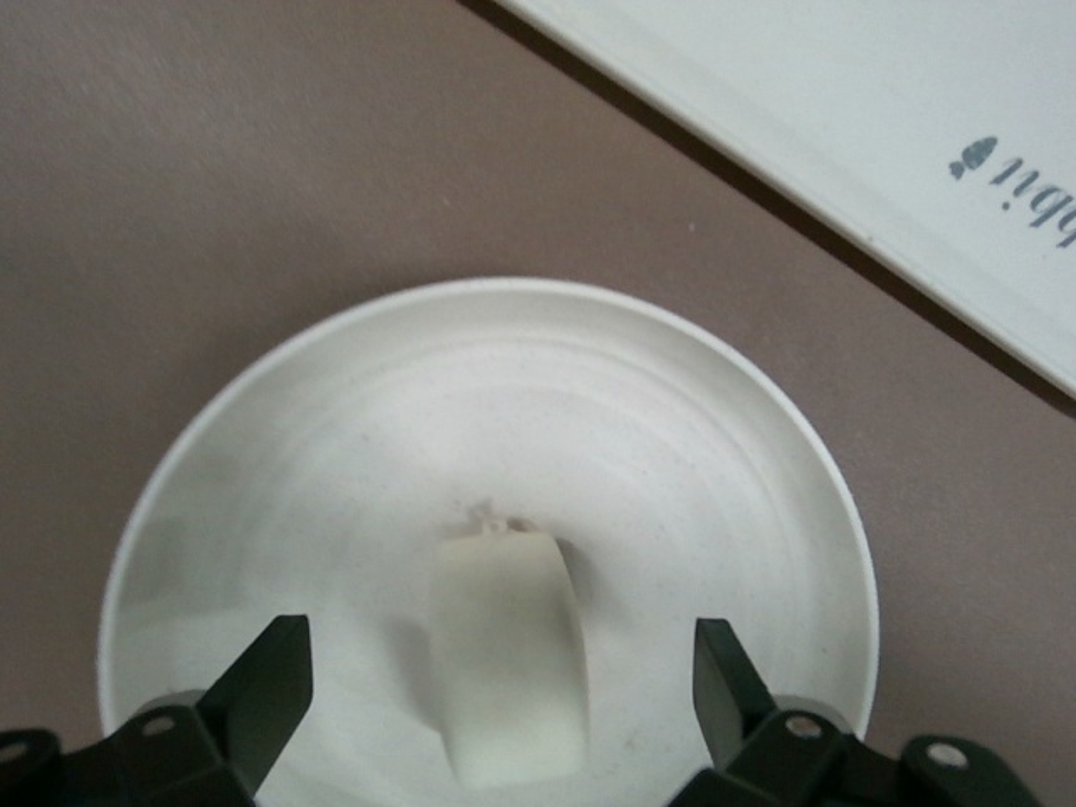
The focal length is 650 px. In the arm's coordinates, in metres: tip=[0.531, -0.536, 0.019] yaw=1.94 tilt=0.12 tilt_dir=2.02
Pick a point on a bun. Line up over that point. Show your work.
Bun: at (503, 648)
Spot straight below the gripper: (502, 657)
Gap right in the image ~ 0.000 m
Gap up in the image ~ 0.005 m
Image right, in the arm's axes = (cos(yaw), sin(yaw)) = (cos(1.94), sin(1.94)) = (-0.361, 0.933)
Image up, in the arm's axes = (-sin(yaw), cos(yaw)) = (-0.933, -0.361)
Move = gap right * image right + gap up * image up = 0.000 * (-0.361, 0.933) + 0.005 * (-0.933, -0.361) = (-0.005, -0.002) m
New position = tip + move = (0.531, -0.536) + (-0.005, -0.002) = (0.526, -0.538) m
Distance to move = sqrt((-0.005)**2 + (-0.002)**2) = 0.005 m
Lined up before the move (within 0.02 m)? 0.005 < 0.02, so yes
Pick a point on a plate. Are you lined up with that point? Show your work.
Plate: at (301, 439)
Spot straight below the gripper: (502, 657)
Gap right in the image ~ -0.049 m
Gap up in the image ~ 0.056 m
Image right, in the arm's axes = (cos(yaw), sin(yaw)) = (cos(1.94), sin(1.94)) = (-0.361, 0.933)
Image up, in the arm's axes = (-sin(yaw), cos(yaw)) = (-0.933, -0.361)
Move = gap right * image right + gap up * image up = -0.049 * (-0.361, 0.933) + 0.056 * (-0.933, -0.361) = (-0.035, -0.066) m
New position = tip + move = (0.531, -0.536) + (-0.035, -0.066) = (0.496, -0.602) m
Distance to move = sqrt((-0.035)**2 + (-0.066)**2) = 0.075 m
Lined up (within 0.02 m)? 0.075 >= 0.02, so no
